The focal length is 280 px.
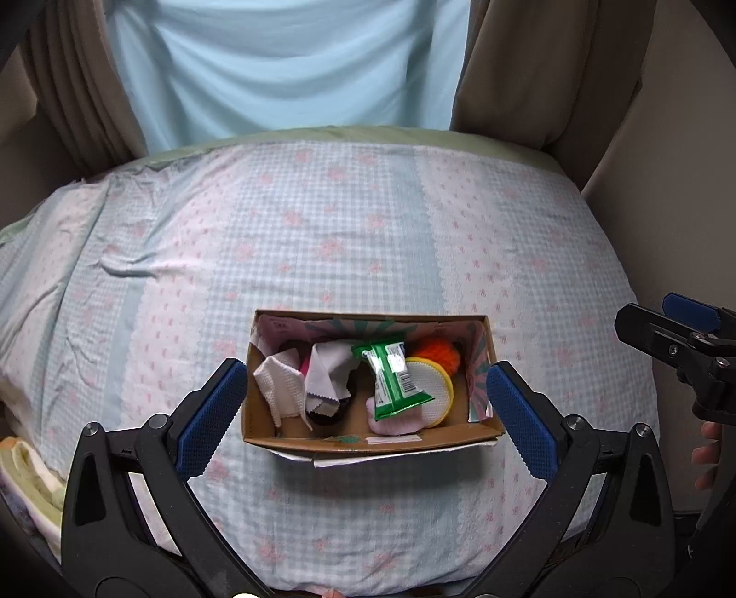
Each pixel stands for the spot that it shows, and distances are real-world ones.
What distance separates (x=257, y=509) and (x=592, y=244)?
906mm

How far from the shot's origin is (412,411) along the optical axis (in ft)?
1.097

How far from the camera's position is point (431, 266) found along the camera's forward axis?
519 millimetres

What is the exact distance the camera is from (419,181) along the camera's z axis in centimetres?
62.3

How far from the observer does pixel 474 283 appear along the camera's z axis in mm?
506

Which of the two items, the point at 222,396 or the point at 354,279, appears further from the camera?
the point at 354,279

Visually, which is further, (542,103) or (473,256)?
(542,103)

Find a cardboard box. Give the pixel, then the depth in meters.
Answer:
(368, 443), 0.302 meters

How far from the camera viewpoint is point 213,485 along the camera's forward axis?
0.304m

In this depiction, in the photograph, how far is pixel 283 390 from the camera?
340mm

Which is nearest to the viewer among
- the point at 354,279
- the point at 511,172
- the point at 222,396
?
the point at 222,396

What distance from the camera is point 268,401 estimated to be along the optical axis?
33.8 centimetres

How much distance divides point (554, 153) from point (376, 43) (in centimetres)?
71.3

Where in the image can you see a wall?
(681,138)

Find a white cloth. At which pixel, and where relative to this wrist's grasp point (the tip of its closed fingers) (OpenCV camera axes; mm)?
(281, 384), offset (-112, 97, 206)

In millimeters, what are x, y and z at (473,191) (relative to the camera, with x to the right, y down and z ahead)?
(248, -215, 619)

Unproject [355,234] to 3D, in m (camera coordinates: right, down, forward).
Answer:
(-0.025, -0.091, 0.544)

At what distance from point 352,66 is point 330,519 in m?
1.152

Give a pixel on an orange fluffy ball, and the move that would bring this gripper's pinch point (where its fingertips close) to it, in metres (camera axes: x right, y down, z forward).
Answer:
(437,352), offset (0.096, 0.063, 0.246)

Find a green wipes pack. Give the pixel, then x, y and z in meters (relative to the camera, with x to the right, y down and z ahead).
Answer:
(391, 384), at (0.028, 0.124, 0.326)

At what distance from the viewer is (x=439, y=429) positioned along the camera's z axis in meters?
0.346

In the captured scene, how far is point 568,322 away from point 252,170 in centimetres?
80.0

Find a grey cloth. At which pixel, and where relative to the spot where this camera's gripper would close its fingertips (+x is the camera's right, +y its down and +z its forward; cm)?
[328,375], offset (-5.0, 8.3, 21.1)
